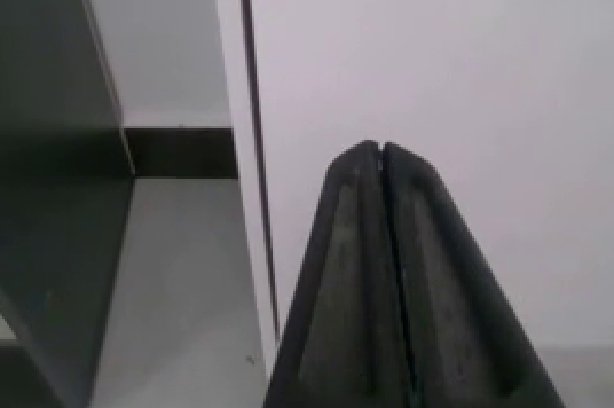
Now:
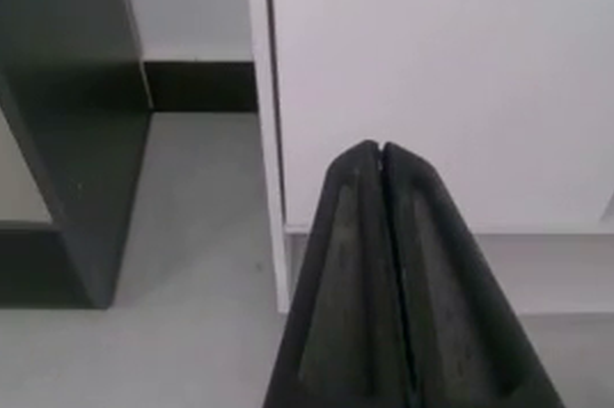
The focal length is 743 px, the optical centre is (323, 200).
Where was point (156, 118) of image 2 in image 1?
[140, 184]
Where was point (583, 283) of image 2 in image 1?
[607, 385]
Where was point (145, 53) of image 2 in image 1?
[125, 119]
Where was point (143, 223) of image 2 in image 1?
[123, 308]
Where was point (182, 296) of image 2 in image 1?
[166, 396]
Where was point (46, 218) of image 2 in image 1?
[10, 333]
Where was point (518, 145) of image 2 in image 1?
[545, 263]
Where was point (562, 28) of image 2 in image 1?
[603, 151]
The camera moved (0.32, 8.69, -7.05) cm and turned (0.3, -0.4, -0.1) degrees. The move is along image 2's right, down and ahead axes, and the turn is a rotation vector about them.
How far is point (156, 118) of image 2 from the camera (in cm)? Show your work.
In image 1: (140, 184)
Lens distortion: small
With the camera's turn undone = (140, 184) rotated by (-0.3, 0.4, 0.1) degrees = (146, 188)
Shift in y = 188 - 118 = 70 px
Pixels from centre = 188 - 200 = -12 px
Depth = (focal length × move down - pixels from centre × move ahead) / shift = (743 × 8.69 - (-12) × (-7.05)) / 70 = (6456.67 - 84.6) / 70 = 6372.07 / 70 = 91.0 cm
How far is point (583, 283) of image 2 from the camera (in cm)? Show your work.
In image 1: (607, 385)
Lens distortion: small
With the camera's turn undone = (607, 385) rotated by (-0.3, 0.4, 0.1) degrees = (613, 390)
Shift in y = 390 - 283 = 107 px
Pixels from centre = 390 - 200 = 190 px
Depth = (focal length × move down - pixels from centre × move ahead) / shift = (743 × 8.69 - 190 × (-7.05)) / 107 = (6456.67 - (-1339.5)) / 107 = 7796.17 / 107 = 72.9 cm
